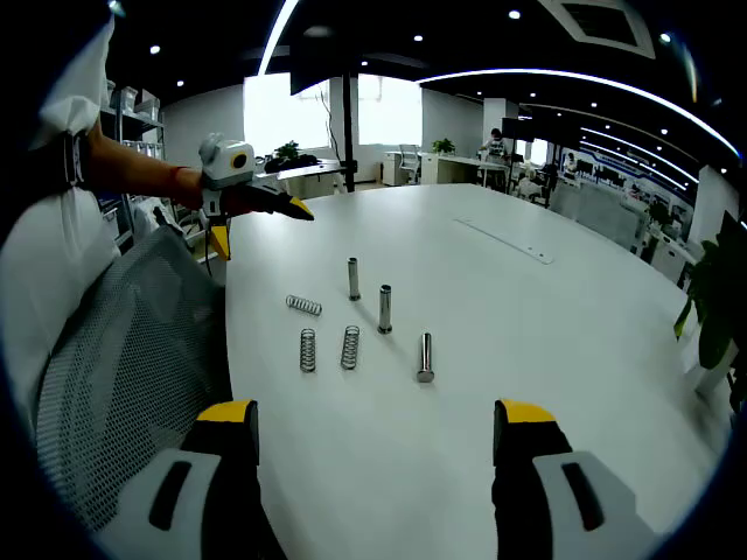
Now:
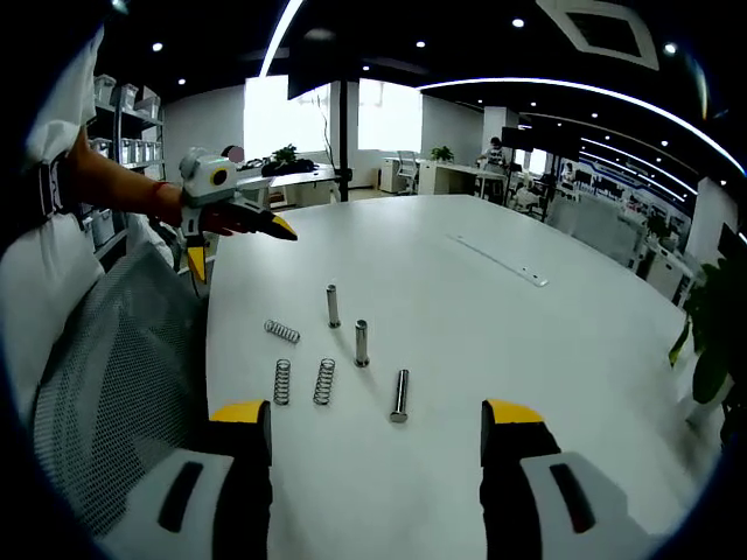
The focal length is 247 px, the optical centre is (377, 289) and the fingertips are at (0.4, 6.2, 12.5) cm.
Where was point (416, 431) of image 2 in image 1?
[438, 396]
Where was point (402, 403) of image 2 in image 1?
[427, 362]
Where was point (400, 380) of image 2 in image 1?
[424, 343]
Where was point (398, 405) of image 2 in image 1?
[424, 365]
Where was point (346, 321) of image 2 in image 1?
[365, 294]
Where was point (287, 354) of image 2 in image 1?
[311, 324]
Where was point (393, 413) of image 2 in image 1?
[420, 372]
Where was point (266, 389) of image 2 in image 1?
[291, 358]
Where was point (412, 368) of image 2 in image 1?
[433, 334]
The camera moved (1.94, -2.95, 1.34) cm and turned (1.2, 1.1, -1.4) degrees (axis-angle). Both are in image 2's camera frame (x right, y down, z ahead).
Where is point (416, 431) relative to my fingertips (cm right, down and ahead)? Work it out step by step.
Same point in image 1: (438, 396)
Lens distortion: too large to triangulate
Depth by eye ≈ 19.9 cm
Right of the camera ≈ 3.5 cm
Down from the camera ≈ 13.1 cm
From the fingertips = (right, down, depth) − fingertips = (3.5, 13.1, 19.9) − (0.4, 6.2, 12.5) = (3.1, 6.9, 7.4) cm
Between the fingers? no
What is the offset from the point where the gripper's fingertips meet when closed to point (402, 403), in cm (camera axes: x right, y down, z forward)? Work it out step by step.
Same point in image 1: (427, 362)
Lens distortion: too large to triangulate
Depth by eye ≈ 21.5 cm
Right of the camera ≈ 2.3 cm
Down from the camera ≈ 10.7 cm
From the fingertips = (right, down, depth) − fingertips = (2.3, 10.7, 21.5) − (0.4, 6.2, 12.5) = (1.9, 4.5, 9.0) cm
Between the fingers? no
